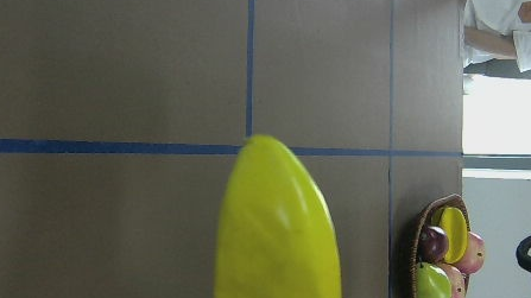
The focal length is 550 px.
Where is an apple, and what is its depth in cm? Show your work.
Location: (434, 240)
Edge pixels: (433, 226), (433, 261)
Size in the image = 261 − 226 = 35 px
Actual size ≈ 6.0 cm
Depth = focal length × actual size / size in the image = 550 × 6.0 / 35 = 94.3 cm
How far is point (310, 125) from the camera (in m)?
0.736
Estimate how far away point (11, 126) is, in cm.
40.9
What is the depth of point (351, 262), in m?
0.826
